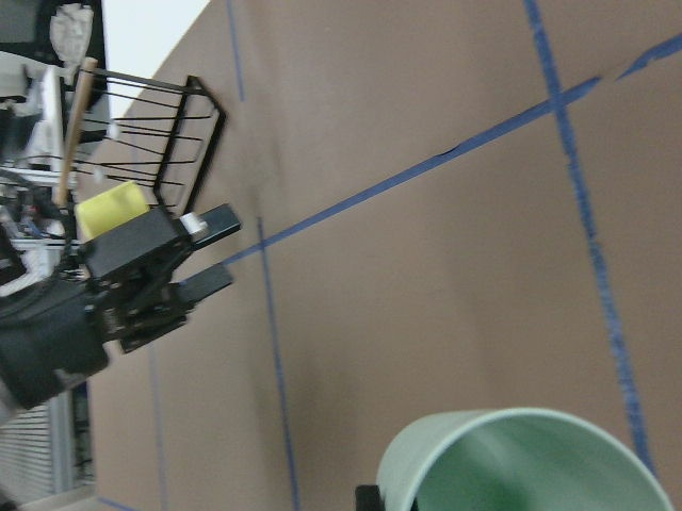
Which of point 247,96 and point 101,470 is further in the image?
point 101,470

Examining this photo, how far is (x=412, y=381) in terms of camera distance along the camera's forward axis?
0.467 metres

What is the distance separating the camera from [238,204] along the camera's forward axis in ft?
2.278

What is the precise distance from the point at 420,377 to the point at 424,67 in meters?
0.287

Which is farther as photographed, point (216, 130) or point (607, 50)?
point (216, 130)

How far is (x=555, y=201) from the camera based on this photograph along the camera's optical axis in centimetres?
36.5

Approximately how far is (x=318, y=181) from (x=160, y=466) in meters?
0.655

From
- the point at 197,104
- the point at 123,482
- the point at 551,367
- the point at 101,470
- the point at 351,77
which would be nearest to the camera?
the point at 551,367

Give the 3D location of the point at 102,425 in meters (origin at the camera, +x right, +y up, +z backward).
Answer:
(-0.555, -0.398, -1.141)

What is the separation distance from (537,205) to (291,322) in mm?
336

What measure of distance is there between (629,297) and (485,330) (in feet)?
0.374

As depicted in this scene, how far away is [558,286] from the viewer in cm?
36.5

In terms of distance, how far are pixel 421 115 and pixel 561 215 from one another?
162mm

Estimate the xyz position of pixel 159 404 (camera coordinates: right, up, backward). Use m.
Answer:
(-0.336, -0.276, -0.904)

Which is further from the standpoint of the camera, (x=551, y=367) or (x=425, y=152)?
(x=425, y=152)

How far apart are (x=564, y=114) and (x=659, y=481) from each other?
0.844 ft

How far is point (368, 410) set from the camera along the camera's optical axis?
511 mm

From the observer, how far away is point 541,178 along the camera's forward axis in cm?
37.3

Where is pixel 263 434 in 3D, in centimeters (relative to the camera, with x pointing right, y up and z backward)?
(-10.4, -24.1, -65.4)

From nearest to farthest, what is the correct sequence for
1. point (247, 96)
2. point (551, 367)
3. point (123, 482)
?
1. point (551, 367)
2. point (247, 96)
3. point (123, 482)

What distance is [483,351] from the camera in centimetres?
41.2

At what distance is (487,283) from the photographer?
1.337 feet

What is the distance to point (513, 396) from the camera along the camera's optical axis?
15.43 inches
